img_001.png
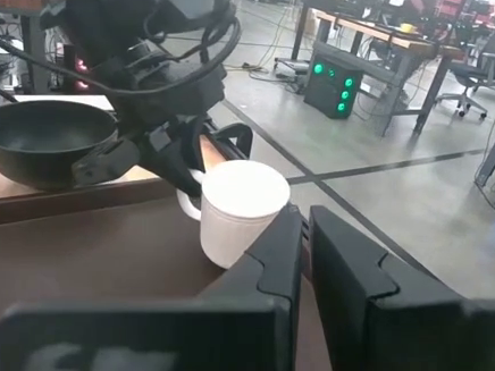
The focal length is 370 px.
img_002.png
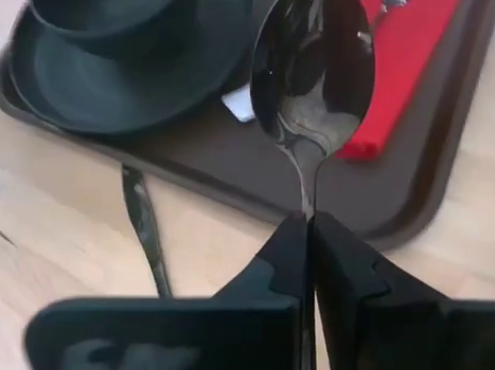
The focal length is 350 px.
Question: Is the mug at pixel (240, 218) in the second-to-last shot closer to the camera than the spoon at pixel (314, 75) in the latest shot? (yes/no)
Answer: no

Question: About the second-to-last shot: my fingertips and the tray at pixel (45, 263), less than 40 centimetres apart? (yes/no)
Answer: yes

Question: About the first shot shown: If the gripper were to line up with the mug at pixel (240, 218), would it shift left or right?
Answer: left

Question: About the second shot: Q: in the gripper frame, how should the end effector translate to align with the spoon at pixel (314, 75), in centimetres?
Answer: 0.2 centimetres to the right and 4.8 centimetres up

